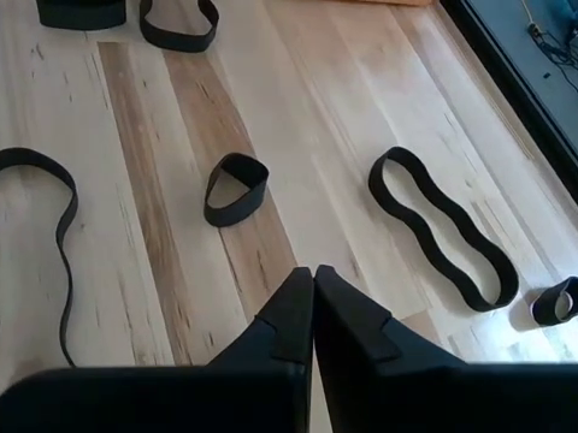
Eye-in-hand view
Q: Distance from camera: which is greater, point [425, 58] or point [152, 189]? Reply in plain English.
A: Of point [425, 58] and point [152, 189], the camera is farther from point [425, 58].
Q: the depth at point [25, 125]? Reply in plain English.
A: Measured from the camera, point [25, 125] is 22.7 centimeters away.
Q: How far away from the viewer does point [128, 33] sit? Reply in plain English.
A: Measured from the camera, point [128, 33] is 28.7 centimeters away.
Q: In this picture, how far from the camera is point [277, 348]? Reply in plain English.
A: The depth of point [277, 348] is 6.2 centimeters.
